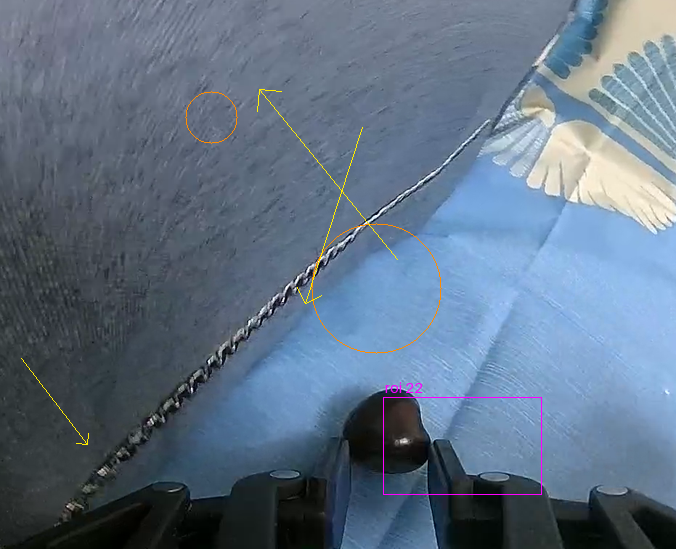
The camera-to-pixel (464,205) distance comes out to 316mm.
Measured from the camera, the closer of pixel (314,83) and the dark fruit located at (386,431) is pixel (314,83).
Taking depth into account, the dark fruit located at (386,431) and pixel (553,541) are 76mm apart.
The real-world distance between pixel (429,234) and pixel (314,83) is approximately 179mm.
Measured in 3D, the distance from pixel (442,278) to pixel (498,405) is 73mm.
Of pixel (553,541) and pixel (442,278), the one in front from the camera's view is pixel (553,541).
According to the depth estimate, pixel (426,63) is 169mm from the camera.
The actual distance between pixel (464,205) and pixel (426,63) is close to 157mm.
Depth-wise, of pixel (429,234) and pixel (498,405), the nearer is pixel (498,405).
